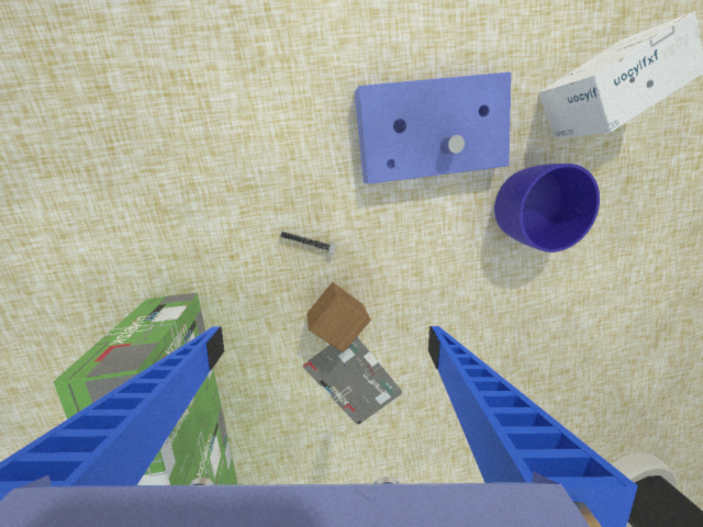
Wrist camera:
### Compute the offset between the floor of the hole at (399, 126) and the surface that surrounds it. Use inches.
0.4 inches

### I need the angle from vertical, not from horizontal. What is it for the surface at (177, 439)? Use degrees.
0°

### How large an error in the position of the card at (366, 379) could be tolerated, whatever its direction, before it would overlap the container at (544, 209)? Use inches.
6.0 inches

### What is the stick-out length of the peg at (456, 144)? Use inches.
0.5 inches

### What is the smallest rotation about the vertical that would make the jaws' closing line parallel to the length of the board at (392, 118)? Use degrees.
7°

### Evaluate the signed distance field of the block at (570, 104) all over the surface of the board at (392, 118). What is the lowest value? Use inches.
1.4 inches

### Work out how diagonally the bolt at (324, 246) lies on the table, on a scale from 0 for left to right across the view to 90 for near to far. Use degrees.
18°

